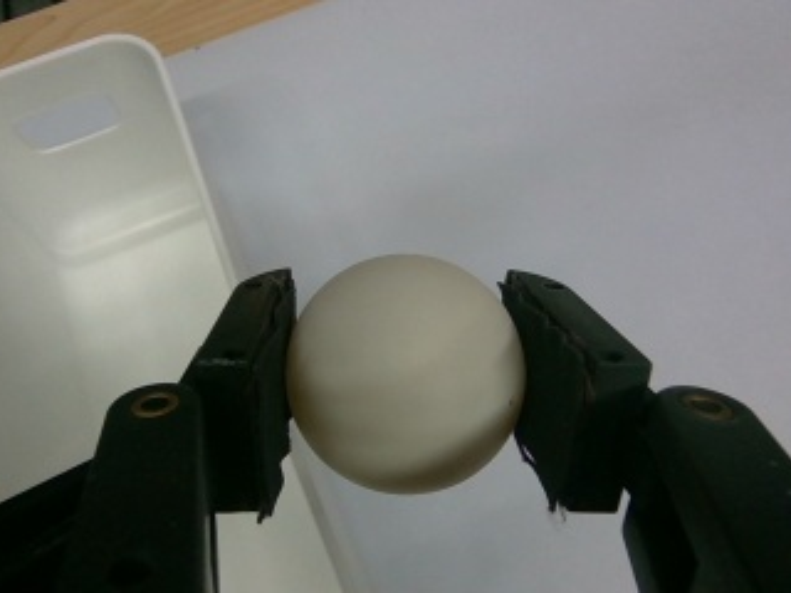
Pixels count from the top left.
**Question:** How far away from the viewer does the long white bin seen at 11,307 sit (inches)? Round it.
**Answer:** Its depth is about 8 in.

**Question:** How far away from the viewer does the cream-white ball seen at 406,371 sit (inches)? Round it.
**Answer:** Its depth is about 3 in.

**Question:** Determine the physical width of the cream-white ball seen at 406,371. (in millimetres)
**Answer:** 40 mm wide.

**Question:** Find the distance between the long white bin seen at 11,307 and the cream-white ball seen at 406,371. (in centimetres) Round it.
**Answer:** Straight line: 19 cm.

